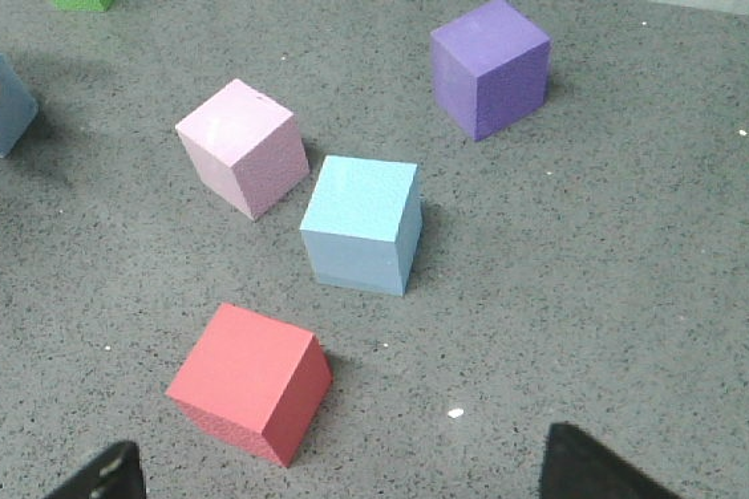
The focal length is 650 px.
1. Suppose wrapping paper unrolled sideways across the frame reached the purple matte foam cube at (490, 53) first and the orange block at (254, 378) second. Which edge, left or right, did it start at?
right
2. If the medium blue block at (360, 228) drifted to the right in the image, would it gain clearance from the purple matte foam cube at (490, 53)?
no
